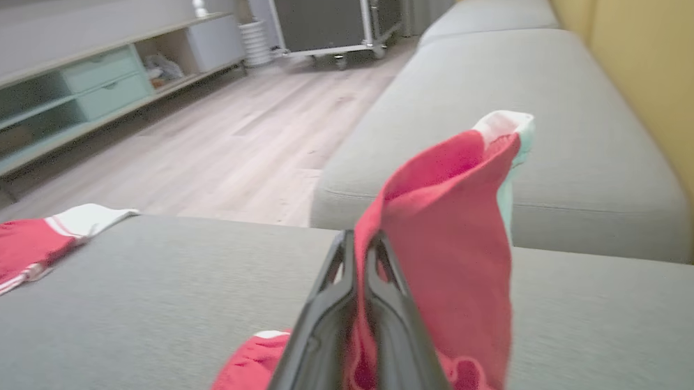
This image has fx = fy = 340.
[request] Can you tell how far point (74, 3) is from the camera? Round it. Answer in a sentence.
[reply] Point (74, 3) appears at a camera distance of 212cm.
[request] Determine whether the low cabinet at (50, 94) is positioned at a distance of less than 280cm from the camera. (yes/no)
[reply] Yes
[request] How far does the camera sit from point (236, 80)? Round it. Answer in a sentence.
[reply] Point (236, 80) lies at roughly 296cm from the camera.
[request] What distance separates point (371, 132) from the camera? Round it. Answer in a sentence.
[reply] The depth at point (371, 132) is 68cm.
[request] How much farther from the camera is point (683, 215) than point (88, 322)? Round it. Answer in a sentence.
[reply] The distance from the camera to point (683, 215) exceeds that to point (88, 322) by 7cm.
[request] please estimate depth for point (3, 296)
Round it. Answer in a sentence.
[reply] The estimated depth of point (3, 296) from the camera is 41cm.
